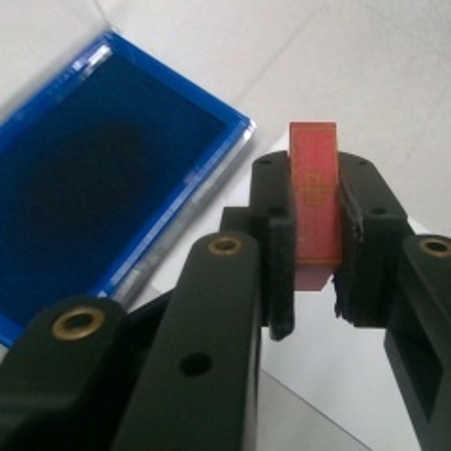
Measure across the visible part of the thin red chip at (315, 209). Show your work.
Actual size ≈ 4.5 cm
Endpoints: (312, 122), (318, 289)
Size in the image = √((318 − 312)² + (289 − 122)²) = 167 px
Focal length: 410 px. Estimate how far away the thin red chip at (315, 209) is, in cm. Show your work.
Distance = focal length × actual size ÷ size in the image = 410 × 4.5 ÷ 167 = 11.0 cm
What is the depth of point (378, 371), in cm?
17.8
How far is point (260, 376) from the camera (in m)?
0.169
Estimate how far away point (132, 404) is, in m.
0.048
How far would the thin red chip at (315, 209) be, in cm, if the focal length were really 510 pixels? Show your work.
Distance = focal length × actual size ÷ size in the image = 510 × 4.5 ÷ 167 = 13.7 cm
